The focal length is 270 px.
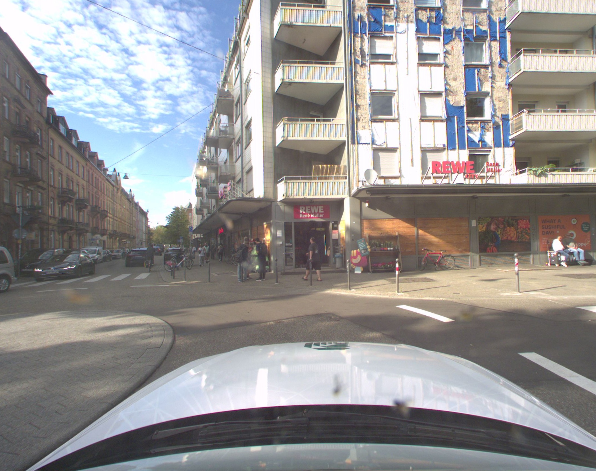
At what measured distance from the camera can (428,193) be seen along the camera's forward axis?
10963mm

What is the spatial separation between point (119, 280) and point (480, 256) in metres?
17.9

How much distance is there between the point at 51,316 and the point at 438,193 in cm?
1259

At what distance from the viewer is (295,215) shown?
13778 millimetres

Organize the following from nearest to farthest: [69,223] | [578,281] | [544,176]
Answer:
[578,281] → [544,176] → [69,223]

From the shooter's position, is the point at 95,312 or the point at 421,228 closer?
the point at 95,312

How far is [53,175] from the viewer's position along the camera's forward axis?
34562 mm

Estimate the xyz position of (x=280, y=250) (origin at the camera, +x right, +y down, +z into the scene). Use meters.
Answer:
(-0.79, 0.75, 13.73)

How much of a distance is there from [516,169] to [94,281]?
21.2 metres

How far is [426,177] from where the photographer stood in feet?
41.4

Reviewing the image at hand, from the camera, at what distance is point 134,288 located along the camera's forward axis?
1127cm

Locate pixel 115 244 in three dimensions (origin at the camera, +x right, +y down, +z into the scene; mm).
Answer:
(-42802, 2208, 69448)

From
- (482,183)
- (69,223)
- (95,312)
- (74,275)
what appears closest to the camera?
(95,312)

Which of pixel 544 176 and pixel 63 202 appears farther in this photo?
pixel 63 202

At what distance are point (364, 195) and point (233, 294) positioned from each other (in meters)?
7.22

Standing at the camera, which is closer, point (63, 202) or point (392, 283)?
point (392, 283)

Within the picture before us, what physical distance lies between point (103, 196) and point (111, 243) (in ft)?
39.9

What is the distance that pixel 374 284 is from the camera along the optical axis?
29.3 feet

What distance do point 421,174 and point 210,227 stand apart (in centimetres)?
2457

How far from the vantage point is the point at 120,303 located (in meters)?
7.97

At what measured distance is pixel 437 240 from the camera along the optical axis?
41.2 feet

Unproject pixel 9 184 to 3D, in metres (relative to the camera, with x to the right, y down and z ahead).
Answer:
(-24.02, -4.20, 25.53)

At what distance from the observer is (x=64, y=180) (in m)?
37.9
